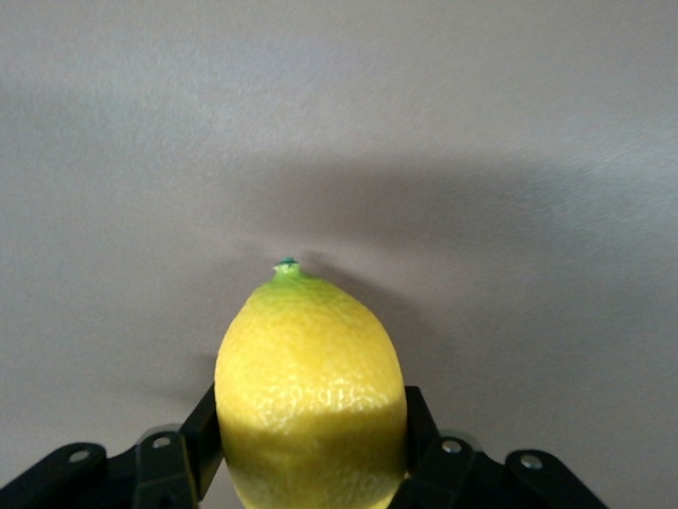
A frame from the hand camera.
Query: Estimate depth: the lemon seen at (311,386). (in millimetres)
Result: 115 millimeters
Query: Estimate depth: the surface at (140,83). (in millimetres)
Result: 149 millimeters
Query: Estimate depth: the surface at (451,222). (in millimetres)
Result: 159 millimeters
Query: Estimate depth: the surface at (270,481). (in millimetres)
Result: 115 millimeters
Query: Estimate depth: the surface at (476,366). (in millimetres)
Result: 173 millimeters
Query: Estimate depth: the surface at (199,101). (in millimetres)
Result: 150 millimeters
